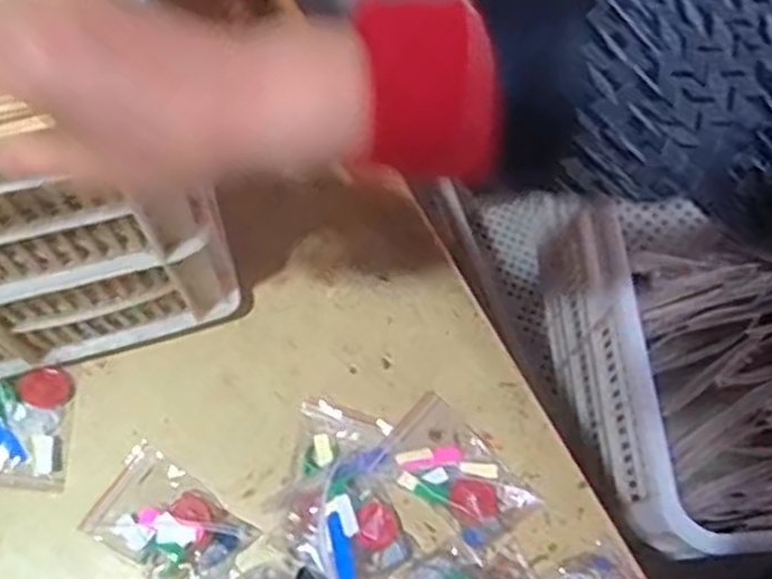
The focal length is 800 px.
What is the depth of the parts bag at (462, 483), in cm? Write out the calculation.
Edge pixels: (394, 428), (501, 539)
True size ~ 11.4 cm
Size in the image = sqrt((501 - 394)**2 + (539 - 428)**2) = 154 px
Depth = focal length * true size / size in the image = 800 * 11.4 / 154 = 59.2 cm
